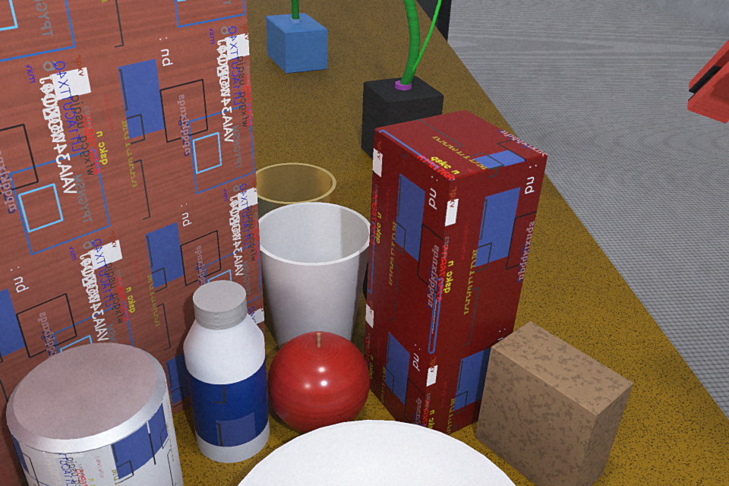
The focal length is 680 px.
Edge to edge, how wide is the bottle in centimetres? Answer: approx. 4.6 centimeters
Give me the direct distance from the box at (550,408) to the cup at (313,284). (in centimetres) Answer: approx. 17.2 centimeters
